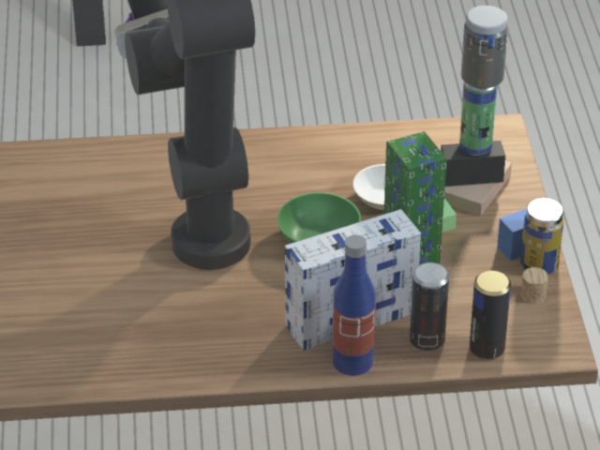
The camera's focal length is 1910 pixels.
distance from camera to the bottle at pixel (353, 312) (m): 2.7
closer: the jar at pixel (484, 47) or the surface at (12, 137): jar at pixel (484, 47)
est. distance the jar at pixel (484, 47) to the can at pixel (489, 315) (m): 0.4
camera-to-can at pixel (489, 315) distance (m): 2.7
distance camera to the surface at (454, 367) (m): 2.8
